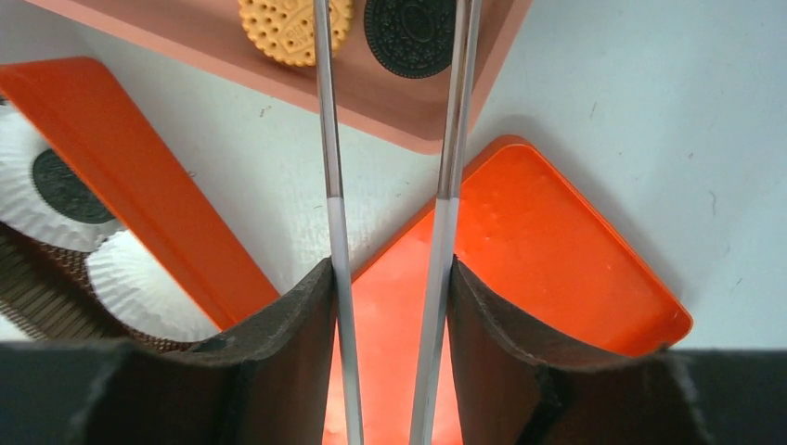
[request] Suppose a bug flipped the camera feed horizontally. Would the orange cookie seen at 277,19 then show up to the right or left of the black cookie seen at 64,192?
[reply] left
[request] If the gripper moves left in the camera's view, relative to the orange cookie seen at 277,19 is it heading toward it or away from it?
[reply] toward it
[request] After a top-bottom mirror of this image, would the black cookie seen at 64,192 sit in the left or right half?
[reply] left
